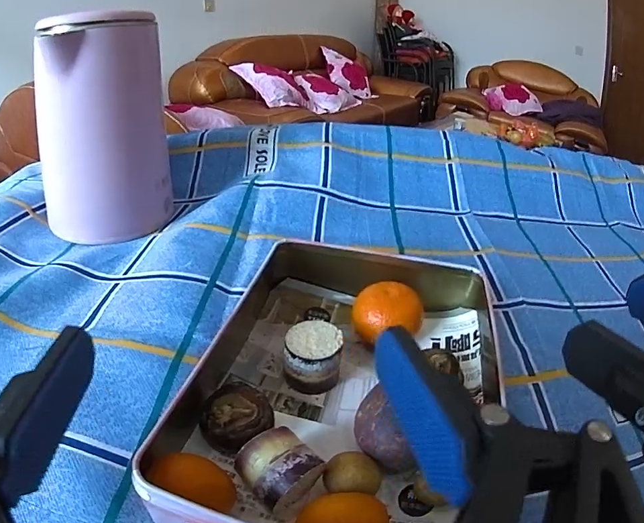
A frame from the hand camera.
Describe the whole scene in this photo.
Dark gripper parts, one with a blue pad, reach in over a newspaper-lined metal tray of fruit and cut root vegetables on a blue plaid cloth. A pale pink kettle or pitcher stands on the cloth to the left. Behind it is a living room with brown leather seating and pink-and-white pillows.
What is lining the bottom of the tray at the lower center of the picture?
It is lined with printed newspaper.
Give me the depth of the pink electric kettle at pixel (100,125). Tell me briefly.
The depth is 29.9cm.
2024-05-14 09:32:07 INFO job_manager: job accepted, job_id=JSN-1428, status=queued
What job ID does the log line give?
JSN-1428
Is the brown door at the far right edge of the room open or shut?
The door looks shut.
